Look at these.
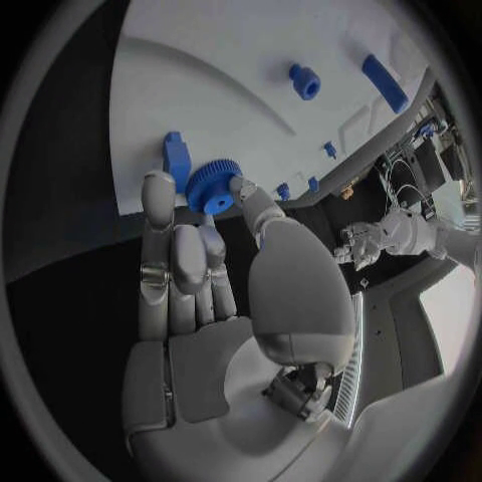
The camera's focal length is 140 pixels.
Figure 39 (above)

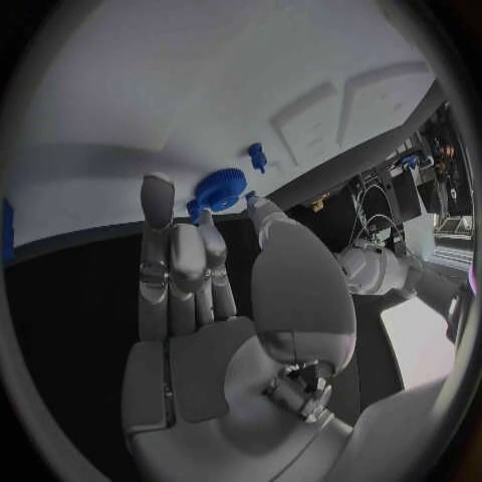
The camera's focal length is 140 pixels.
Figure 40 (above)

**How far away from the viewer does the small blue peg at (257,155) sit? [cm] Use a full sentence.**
Relative to the camera, the small blue peg at (257,155) sits at a depth of 10.6 cm.

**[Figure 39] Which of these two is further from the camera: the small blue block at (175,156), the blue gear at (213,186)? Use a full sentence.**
Comparing how far the small blue block at (175,156) and the blue gear at (213,186) are from the camera, the farther is the blue gear.

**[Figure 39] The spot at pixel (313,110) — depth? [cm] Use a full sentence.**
The distance between the camera and the spot at pixel (313,110) comes out to 8.7 cm.

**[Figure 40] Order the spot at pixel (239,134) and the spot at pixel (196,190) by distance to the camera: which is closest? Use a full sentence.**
Weighing the spot at pixel (239,134) against the spot at pixel (196,190) for camera distance, the nearer is the spot at pixel (239,134).

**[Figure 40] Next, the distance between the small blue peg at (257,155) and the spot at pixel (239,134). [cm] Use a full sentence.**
The segment joining the small blue peg at (257,155) and the spot at pixel (239,134) has a length of 2.3 cm.

